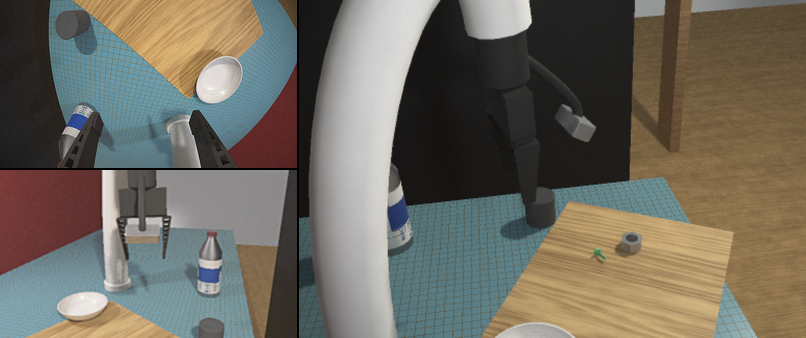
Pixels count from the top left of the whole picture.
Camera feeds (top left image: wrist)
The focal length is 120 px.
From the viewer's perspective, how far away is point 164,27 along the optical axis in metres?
0.22

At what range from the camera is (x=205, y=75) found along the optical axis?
27.2cm

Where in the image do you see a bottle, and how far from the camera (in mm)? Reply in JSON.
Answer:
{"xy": [74, 127], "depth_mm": 246}

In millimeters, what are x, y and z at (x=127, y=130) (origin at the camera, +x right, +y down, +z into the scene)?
(-73, 162, 397)

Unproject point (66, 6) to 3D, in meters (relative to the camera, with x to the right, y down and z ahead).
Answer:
(-0.177, -0.168, 0.180)

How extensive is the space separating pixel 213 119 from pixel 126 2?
1.424ft

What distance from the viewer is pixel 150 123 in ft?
1.23

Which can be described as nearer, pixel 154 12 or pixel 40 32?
pixel 154 12

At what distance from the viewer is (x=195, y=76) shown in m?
0.28

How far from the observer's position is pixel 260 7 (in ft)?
0.55

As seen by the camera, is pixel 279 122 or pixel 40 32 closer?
pixel 279 122

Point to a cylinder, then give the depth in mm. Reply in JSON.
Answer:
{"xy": [72, 23], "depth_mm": 159}

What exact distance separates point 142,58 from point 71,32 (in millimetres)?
154

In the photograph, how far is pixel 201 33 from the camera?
22.1 cm

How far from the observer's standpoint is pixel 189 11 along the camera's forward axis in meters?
0.20

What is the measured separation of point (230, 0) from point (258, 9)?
10.2 cm

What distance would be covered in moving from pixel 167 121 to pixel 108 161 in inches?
20.28

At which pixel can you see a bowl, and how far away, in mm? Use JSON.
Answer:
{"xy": [219, 79], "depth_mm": 279}

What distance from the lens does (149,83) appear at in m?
0.29

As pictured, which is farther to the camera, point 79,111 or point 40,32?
point 40,32
